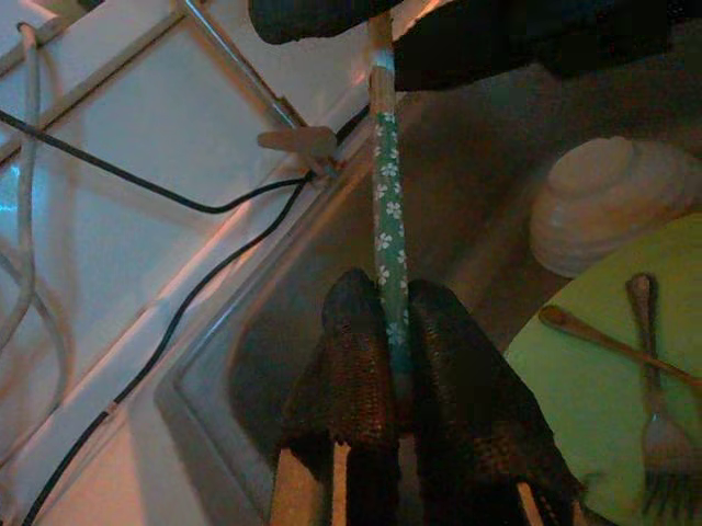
The distance from the pale upturned bowl at column 614, row 202 to the thin chopstick at column 386, row 235 is 34.4 cm.
The distance from the spot at pixel column 58, row 210 to the spot at pixel column 82, row 464 is 20.7 cm.
The distance from the spot at pixel column 132, row 449 to the spot at pixel column 394, row 235 is 31.0 cm.
